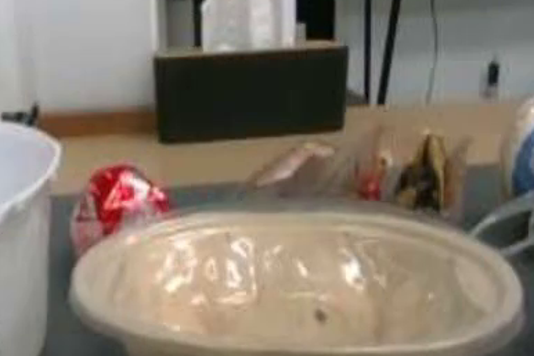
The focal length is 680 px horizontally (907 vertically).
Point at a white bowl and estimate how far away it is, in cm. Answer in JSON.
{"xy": [390, 309], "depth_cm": 35.8}
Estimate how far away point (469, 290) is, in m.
0.320
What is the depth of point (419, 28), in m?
2.983
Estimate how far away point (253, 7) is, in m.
0.803
